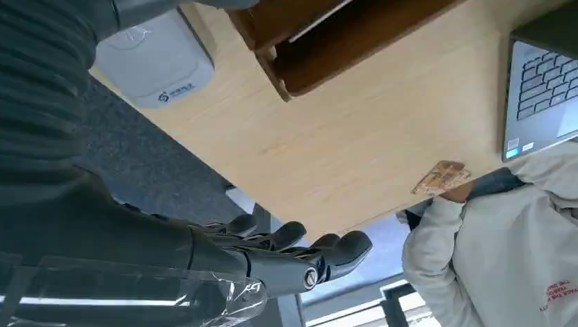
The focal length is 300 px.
What's the spatial distance between the spot at pixel (129, 49) and the sensor at (155, 62) (mm)?
Approximately 22 mm

What's nearer the camera in this picture, the sensor at (155, 62) or the spot at pixel (348, 129)?
The sensor at (155, 62)

Looking at this photo, is the spot at pixel (326, 62) or the spot at pixel (175, 181) farther from where the picture was taken?
The spot at pixel (175, 181)

Length of the straight line joining the spot at pixel (535, 114) and the spot at pixel (348, 129) (mm)?
Approximately 268 mm

I'm trying to figure out if the spot at pixel (194, 136) or the spot at pixel (455, 202) is closer to the camera. Which?
The spot at pixel (194, 136)

Need to know if the spot at pixel (129, 49) is further from the camera than the spot at pixel (535, 114).
Nope

what is distance between the spot at pixel (326, 62) and the spot at pixel (455, 202)
Report lengths in mm.
Approximately 746 mm

